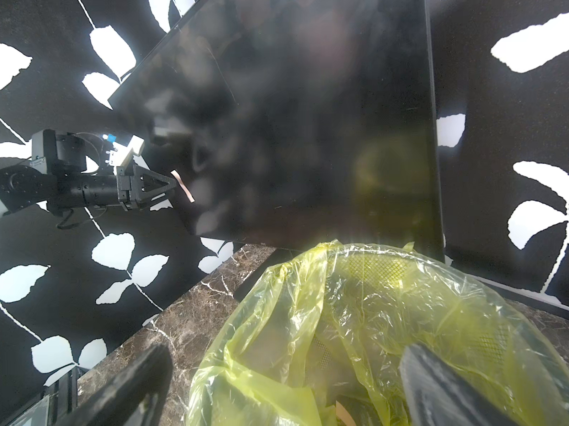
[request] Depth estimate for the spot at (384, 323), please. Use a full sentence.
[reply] The spot at (384, 323) sits 26.5cm from the camera.
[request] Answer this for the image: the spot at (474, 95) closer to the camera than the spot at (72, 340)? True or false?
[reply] true
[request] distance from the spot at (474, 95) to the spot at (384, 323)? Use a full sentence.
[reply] Taking depth into account, the spot at (474, 95) and the spot at (384, 323) are 34.3cm apart.
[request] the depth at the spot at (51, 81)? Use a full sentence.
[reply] The camera is separated from the spot at (51, 81) by 50.6cm.
